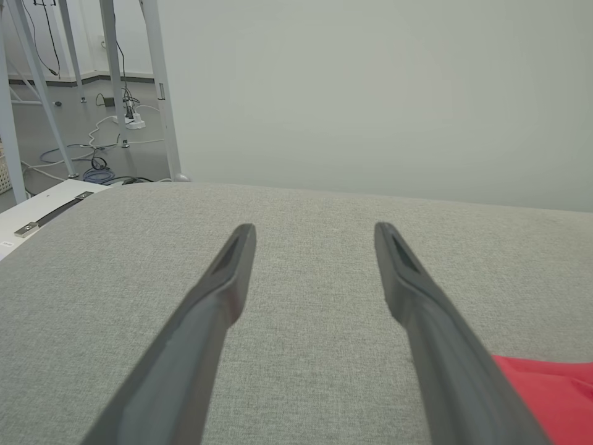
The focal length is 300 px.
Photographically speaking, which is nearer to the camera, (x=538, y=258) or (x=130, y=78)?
(x=538, y=258)

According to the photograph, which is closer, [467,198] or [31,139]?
[467,198]

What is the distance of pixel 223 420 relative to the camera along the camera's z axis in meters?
0.20

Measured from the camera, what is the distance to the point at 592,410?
0.638 ft

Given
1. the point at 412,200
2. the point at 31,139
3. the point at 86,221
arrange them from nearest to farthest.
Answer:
the point at 86,221
the point at 412,200
the point at 31,139

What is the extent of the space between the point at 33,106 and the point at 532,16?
282.0 cm

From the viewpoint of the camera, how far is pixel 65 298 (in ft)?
0.90

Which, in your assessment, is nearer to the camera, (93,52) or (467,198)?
(467,198)

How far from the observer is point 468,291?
0.30 m

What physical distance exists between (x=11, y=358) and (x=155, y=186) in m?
0.30

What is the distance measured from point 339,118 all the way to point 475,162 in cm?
32.3

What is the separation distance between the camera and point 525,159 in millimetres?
639

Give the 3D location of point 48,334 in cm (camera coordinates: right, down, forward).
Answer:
(-20.2, 9.1, 24.3)

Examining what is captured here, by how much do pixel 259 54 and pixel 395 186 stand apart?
415mm

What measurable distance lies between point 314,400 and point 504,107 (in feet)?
2.16

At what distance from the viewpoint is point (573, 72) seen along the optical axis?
0.53 metres

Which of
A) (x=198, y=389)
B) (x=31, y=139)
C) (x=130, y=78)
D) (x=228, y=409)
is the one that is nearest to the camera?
(x=198, y=389)

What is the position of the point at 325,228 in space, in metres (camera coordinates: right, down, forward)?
(0.036, 0.008, 0.374)

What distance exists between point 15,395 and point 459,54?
742mm

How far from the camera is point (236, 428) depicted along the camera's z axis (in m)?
0.20

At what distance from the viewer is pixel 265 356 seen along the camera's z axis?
0.23m

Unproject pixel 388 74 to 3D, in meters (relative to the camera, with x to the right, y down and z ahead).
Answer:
(0.180, -0.290, 0.571)

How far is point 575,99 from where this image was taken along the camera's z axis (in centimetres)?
55.8
